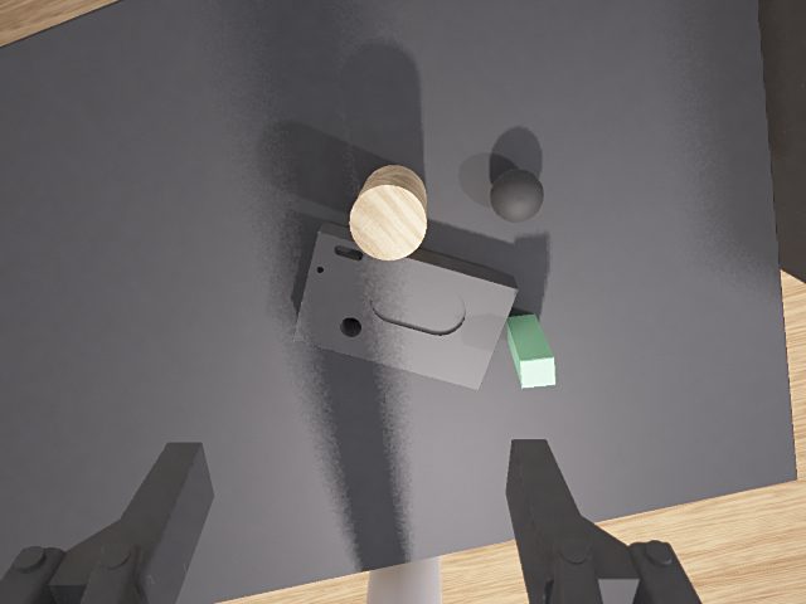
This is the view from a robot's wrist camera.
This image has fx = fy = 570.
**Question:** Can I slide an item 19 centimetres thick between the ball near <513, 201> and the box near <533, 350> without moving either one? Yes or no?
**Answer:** no

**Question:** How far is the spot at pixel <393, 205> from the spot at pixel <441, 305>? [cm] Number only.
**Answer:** 11

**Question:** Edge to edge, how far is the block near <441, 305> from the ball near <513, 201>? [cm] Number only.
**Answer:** 5

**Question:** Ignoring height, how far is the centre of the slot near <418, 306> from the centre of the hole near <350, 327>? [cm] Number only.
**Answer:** 6

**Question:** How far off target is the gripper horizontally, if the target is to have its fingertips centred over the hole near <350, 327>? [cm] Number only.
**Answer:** 12

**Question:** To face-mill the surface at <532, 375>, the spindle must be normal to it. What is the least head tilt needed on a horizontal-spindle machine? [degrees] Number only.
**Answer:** 90

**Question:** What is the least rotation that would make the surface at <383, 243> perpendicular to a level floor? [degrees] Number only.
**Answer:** 90

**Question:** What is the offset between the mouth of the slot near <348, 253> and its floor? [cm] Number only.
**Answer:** 1

